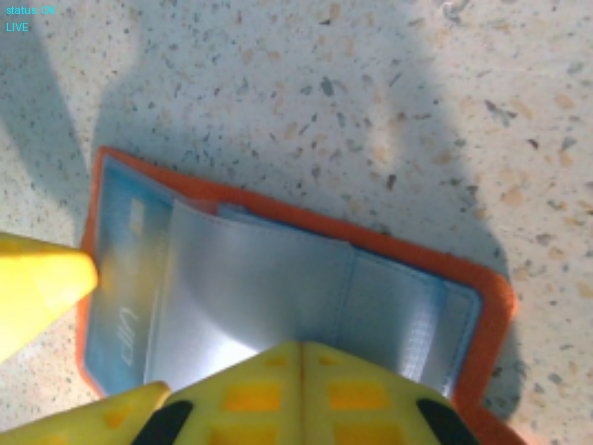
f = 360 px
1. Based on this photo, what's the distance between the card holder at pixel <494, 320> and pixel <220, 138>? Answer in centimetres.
approximately 8.8 cm
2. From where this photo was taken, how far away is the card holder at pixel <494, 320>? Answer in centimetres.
approximately 7.7 cm
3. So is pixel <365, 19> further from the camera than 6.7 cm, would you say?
yes
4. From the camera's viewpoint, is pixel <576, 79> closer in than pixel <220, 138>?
yes
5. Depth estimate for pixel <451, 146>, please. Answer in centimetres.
approximately 7.9 cm
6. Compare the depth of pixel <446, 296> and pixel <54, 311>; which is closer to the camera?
pixel <446, 296>
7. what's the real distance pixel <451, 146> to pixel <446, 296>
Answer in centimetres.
approximately 3.3 cm
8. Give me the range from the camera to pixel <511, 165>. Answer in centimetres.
approximately 7.4 cm
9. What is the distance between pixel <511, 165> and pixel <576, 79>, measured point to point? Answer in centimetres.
approximately 1.8 cm
